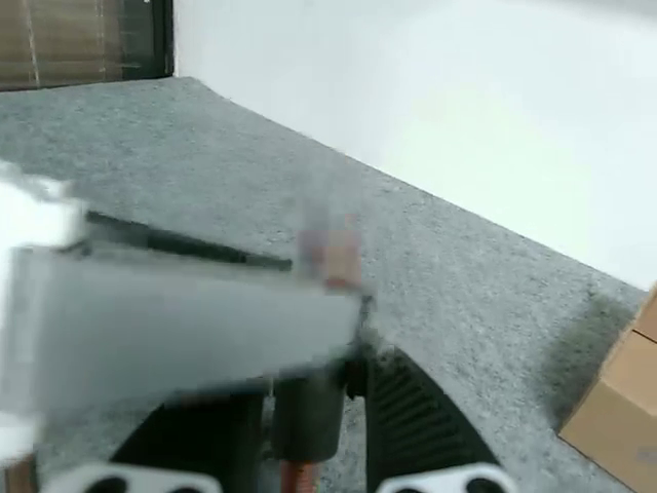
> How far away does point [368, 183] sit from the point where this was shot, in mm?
512 mm
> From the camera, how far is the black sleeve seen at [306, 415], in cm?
11.9 cm
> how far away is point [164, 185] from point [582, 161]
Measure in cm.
38.0 cm
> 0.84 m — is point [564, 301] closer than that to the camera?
yes
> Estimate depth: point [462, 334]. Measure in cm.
32.3 cm
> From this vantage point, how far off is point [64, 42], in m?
0.630 m
